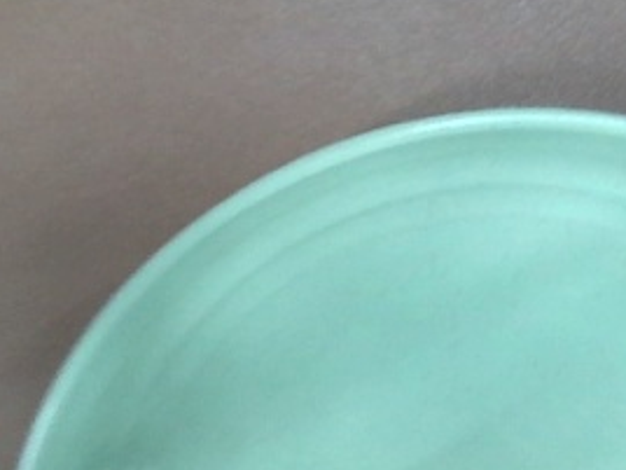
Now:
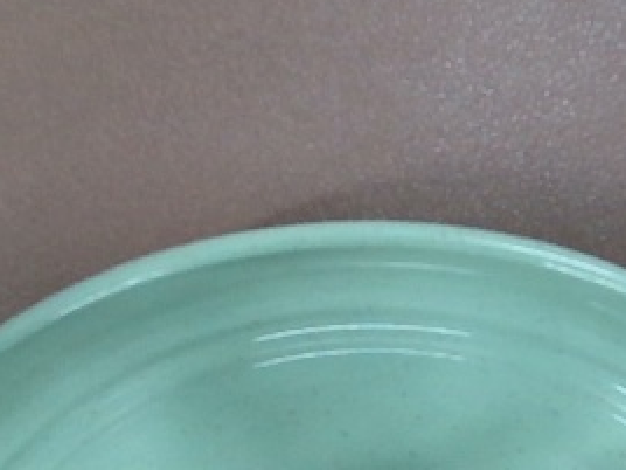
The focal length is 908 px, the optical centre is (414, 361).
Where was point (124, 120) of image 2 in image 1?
[259, 40]
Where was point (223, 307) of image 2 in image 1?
[364, 191]
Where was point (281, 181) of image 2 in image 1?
[393, 85]
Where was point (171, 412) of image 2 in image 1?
[316, 284]
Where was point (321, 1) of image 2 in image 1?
out of view
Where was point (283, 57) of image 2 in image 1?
out of view
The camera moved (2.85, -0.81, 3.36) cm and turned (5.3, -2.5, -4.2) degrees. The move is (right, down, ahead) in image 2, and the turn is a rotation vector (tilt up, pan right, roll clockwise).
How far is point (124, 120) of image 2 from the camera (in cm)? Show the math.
Same point in image 1: (259, 40)
Lens distortion: small
Corrected for the turn = (259, 40) rotated by (-5.3, 2.5, 4.2) degrees = (323, 125)
Shift in x = 323 - 124 = 199 px
Pixels from centre = 323 - 414 = -91 px
Depth = (focal length · move right - pixels from centre · move ahead) / shift = (908 · 2.85 - (-91) · 3.36) / 199 = (2587.8 - (-305.76)) / 199 = 2893.56 / 199 = 14.5 cm
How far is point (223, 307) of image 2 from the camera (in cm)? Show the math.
Same point in image 1: (364, 191)
Lens distortion: small
Corrected for the turn = (364, 191) rotated by (-5.3, 2.5, 4.2) degrees = (413, 275)
Shift in x = 413 - 223 = 190 px
Pixels from centre = 413 - 414 = -1 px
Depth = (focal length · move right - pixels from centre · move ahead) / shift = (908 · 2.85 - (-1) · 3.36) / 190 = (2587.8 - (-3.36)) / 190 = 2591.16 / 190 = 13.6 cm
